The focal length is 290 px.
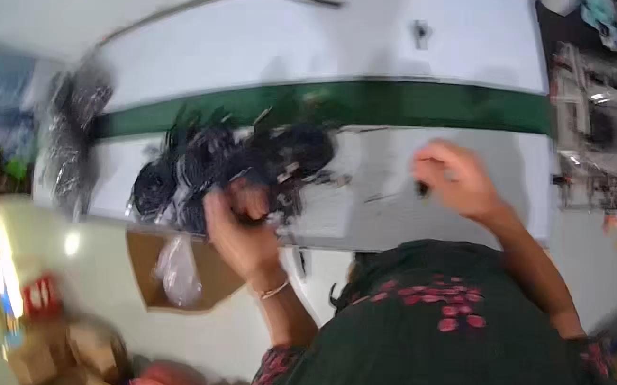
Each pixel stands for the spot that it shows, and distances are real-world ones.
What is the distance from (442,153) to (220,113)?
47.1 centimetres

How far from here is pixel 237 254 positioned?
32.5cm

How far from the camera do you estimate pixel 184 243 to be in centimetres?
98.5

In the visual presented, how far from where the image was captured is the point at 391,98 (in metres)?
0.529

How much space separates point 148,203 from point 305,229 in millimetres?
401

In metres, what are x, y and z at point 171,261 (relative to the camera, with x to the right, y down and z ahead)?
(-0.501, 0.244, 0.960)

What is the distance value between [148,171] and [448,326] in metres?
0.683

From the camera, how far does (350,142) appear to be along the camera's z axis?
0.535 meters

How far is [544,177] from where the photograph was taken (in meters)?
0.431

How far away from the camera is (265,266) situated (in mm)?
344

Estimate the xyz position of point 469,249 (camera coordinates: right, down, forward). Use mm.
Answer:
(231, 84, 373)

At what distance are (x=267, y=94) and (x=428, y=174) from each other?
385 mm

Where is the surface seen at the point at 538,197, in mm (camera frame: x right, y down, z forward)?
(442, 12, 441)

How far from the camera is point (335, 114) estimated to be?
0.537m

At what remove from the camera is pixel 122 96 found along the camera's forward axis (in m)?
0.705

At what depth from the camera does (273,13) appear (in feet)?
1.773
